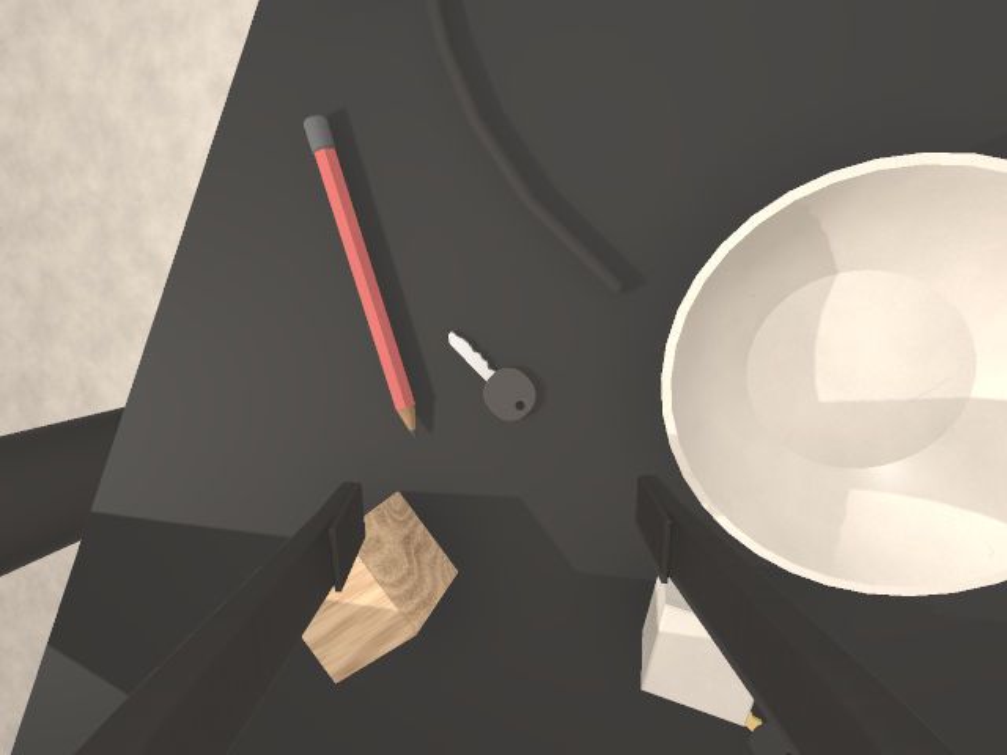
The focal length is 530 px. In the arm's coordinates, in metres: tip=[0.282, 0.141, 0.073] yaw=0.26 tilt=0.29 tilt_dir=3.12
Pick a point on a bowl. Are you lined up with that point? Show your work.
Bowl: at (855, 378)
Going straight down, the gripper lands at: (539, 448)
Error right in the image ≈ 0.111 m
Error up in the image ≈ 0.033 m
Image right, in the arm's axes = (cos(yaw), sin(yaw)) = (cos(0.26), sin(0.26)) = (0.966, 0.257)
Image up, in the arm's axes = (-sin(yaw), cos(yaw)) = (-0.257, 0.966)
Move = error right × image right + error up × image up = 0.111 × (0.966, 0.257) + 0.033 × (-0.257, 0.966) = (0.099, 0.060) m
Goal = tip + move = (0.282, 0.141) + (0.099, 0.060) = (0.381, 0.201) m
Distance to move = √(0.099² + 0.060²) = 0.116 m
Lined up (within 0.02 m)? 0.116 ≥ 0.02, so no
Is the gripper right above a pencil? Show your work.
Pencil: at (361, 266)
Going straight down, the gripper lands at: (539, 448)
Error right in the image ≈ -0.072 m
Error up in the image ≈ 0.076 m
Image right, in the arm's axes = (cos(yaw), sin(yaw)) = (cos(0.26), sin(0.26)) = (0.966, 0.257)
Image up, in the arm's axes = (-sin(yaw), cos(yaw)) = (-0.257, 0.966)
Move = error right × image right + error up × image up = -0.072 × (0.966, 0.257) + 0.076 × (-0.257, 0.966) = (-0.089, 0.055) m
Goal = tip + move = (0.282, 0.141) + (-0.089, 0.055) = (0.193, 0.196) m
Distance to move = √((-0.089)² + 0.055²) = 0.105 m
Lined up (within 0.02 m)? 0.105 ≥ 0.02, so no
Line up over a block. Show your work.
Block: at (381, 592)
Going straight down, the gripper lands at: (539, 448)
Error right in the image ≈ -0.051 m
Error up in the image ≈ -0.044 m
Image right, in the arm's axes = (cos(yaw), sin(yaw)) = (cos(0.26), sin(0.26)) = (0.966, 0.257)
Image up, in the arm's axes = (-sin(yaw), cos(yaw)) = (-0.257, 0.966)
Move = error right × image right + error up × image up = -0.051 × (0.966, 0.257) + (-0.044) × (-0.257, 0.966) = (-0.038, -0.056) m
Goal = tip + move = (0.282, 0.141) + (-0.038, -0.056) = (0.244, 0.085) m
Distance to move = √((-0.038)² + (-0.056)²) = 0.068 m
Already lined up (within 0.02 m)? 0.068 ≥ 0.02, so no
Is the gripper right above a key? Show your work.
Key: at (499, 383)
Going straight down, the gripper lands at: (539, 448)
Error right in the image ≈ -0.015 m
Error up in the image ≈ 0.028 m
Image right, in the arm's axes = (cos(yaw), sin(yaw)) = (cos(0.26), sin(0.26)) = (0.966, 0.257)
Image up, in the arm's axes = (-sin(yaw), cos(yaw)) = (-0.257, 0.966)
Move = error right × image right + error up × image up = -0.015 × (0.966, 0.257) + 0.028 × (-0.257, 0.966) = (-0.022, 0.023) m
Goal = tip + move = (0.282, 0.141) + (-0.022, 0.023) = (0.260, 0.164) m
Distance to move = √((-0.022)² + 0.023²) = 0.032 m
Lined up (within 0.02 m)? 0.032 ≥ 0.02, so no
